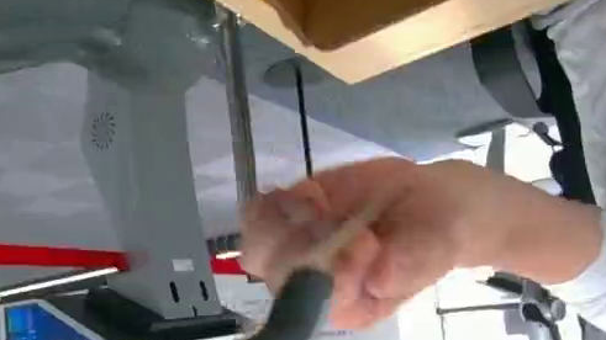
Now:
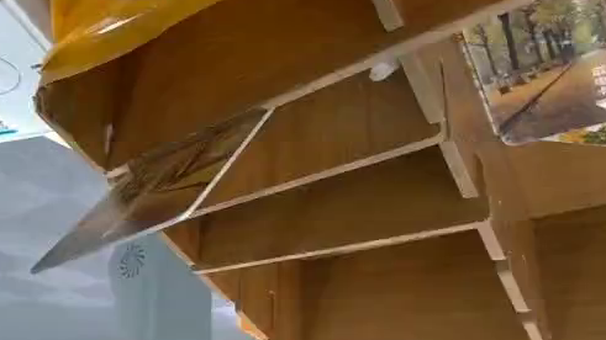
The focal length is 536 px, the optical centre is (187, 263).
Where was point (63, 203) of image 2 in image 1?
[22, 99]
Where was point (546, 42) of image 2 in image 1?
out of view
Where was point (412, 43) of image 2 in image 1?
out of view
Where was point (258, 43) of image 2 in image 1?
out of view
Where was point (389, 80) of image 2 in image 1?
out of view
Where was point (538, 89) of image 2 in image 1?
out of view
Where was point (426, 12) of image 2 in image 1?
out of view
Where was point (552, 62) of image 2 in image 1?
out of view
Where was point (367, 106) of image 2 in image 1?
out of view
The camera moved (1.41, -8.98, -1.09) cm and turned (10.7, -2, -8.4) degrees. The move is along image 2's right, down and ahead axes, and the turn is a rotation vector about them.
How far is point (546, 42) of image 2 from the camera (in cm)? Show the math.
In image 1: out of view, so can't triangulate
Depth by eye ~ 13.6 cm
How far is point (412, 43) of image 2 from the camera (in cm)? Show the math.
In image 1: out of view, so can't triangulate
Depth by eye ~ 10.4 cm
